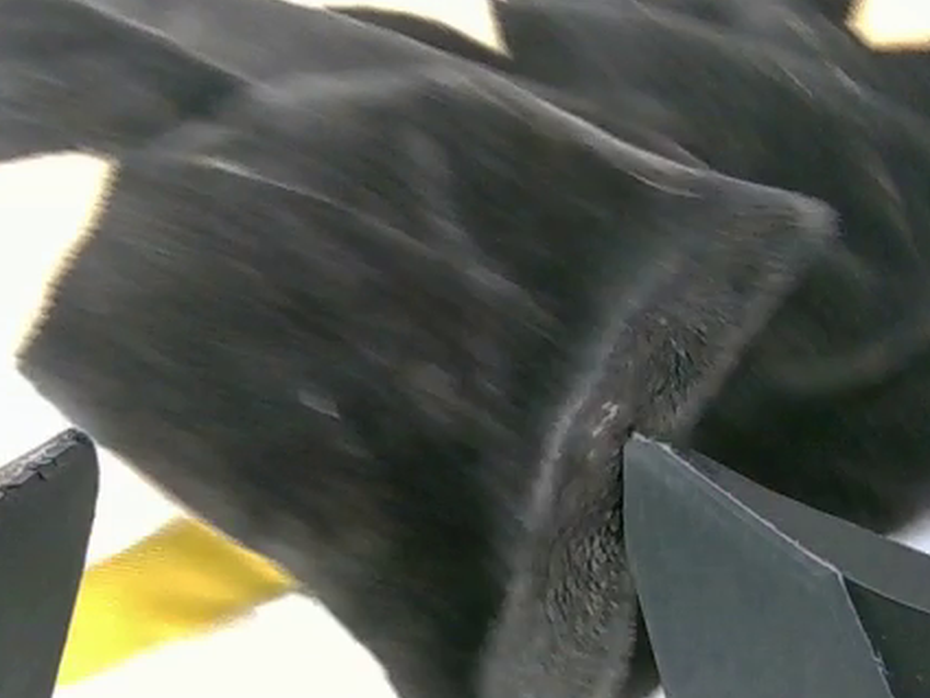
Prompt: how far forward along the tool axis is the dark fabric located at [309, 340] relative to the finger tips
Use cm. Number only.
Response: 2

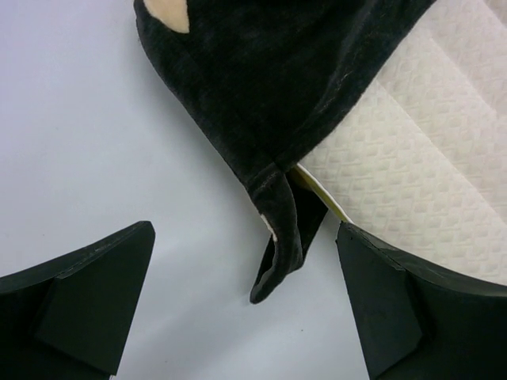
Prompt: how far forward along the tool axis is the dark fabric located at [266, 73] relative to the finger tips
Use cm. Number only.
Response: 15

